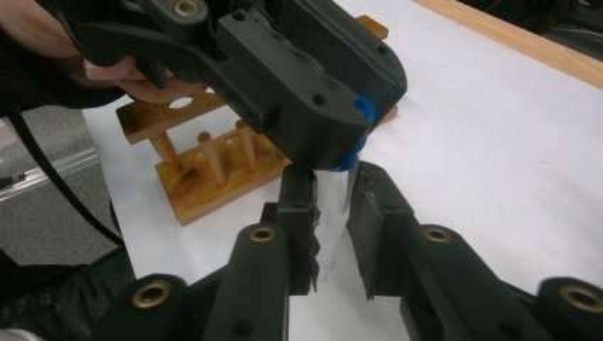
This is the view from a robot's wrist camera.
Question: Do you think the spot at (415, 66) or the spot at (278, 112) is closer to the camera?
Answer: The spot at (278, 112).

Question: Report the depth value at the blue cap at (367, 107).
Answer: About 3.1 inches.

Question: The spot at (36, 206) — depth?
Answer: About 41.5 inches.

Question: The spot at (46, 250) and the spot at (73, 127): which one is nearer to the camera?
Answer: The spot at (46, 250).

